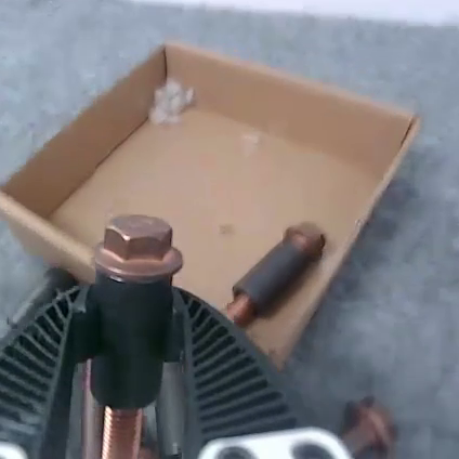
Input: is the white scrap near (172,96) thinner than 3 cm across
a. No b. Yes
Output: b.
Input: How far does the white scrap near (172,96) extend at its longest?
a. 2.9 cm b. 1.6 cm c. 5.1 cm
Output: a.
Input: So how far away from us is the copper bolt near (369,425) in this picture?
a. 12.2 cm b. 18.4 cm
Output: b.
